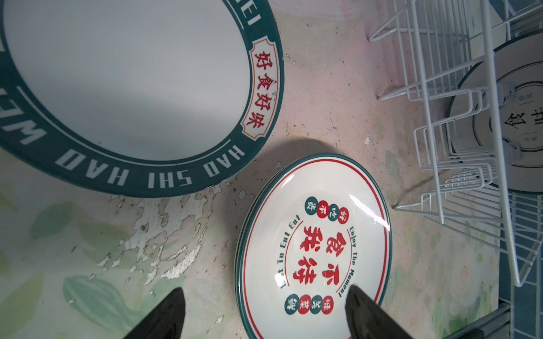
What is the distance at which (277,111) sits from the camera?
0.489 feet

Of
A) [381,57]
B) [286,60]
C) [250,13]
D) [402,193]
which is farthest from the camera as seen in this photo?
[402,193]

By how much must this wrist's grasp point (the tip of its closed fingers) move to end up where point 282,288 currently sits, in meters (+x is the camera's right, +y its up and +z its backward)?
(0.019, -0.043, -0.091)

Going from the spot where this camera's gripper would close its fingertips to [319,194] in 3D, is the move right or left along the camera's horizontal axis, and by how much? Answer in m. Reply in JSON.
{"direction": "right", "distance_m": 0.060}

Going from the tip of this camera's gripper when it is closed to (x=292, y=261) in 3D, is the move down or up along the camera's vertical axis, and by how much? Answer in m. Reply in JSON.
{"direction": "down", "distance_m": 0.021}

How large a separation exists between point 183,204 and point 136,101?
7.7 cm

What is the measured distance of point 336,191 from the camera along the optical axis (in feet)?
0.683

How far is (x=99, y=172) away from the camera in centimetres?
10.5

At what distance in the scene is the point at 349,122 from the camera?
0.246 metres

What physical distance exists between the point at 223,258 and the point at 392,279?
26.8 centimetres

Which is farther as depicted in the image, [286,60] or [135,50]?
[286,60]

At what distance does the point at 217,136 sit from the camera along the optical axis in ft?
0.461

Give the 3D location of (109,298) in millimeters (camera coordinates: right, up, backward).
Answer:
(-112, -77, -138)

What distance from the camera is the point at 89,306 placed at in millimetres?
133

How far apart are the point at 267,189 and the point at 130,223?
0.350 ft

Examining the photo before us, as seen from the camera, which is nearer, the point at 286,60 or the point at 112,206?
the point at 112,206

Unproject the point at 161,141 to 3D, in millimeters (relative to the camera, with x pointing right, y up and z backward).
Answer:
(-69, 28, -128)

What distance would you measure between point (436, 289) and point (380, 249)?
237 mm

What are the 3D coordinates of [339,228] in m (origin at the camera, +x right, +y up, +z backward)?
(0.087, -0.046, -0.219)

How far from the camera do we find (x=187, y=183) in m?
0.122

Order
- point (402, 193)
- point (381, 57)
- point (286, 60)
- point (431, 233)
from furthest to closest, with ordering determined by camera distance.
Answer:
point (431, 233) > point (402, 193) > point (381, 57) > point (286, 60)

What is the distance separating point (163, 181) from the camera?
4.66 inches

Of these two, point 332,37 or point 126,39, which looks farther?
point 332,37

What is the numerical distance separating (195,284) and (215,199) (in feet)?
0.227

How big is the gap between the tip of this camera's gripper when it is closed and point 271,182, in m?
0.085

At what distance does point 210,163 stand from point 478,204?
59.0cm

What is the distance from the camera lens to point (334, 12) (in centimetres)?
23.4
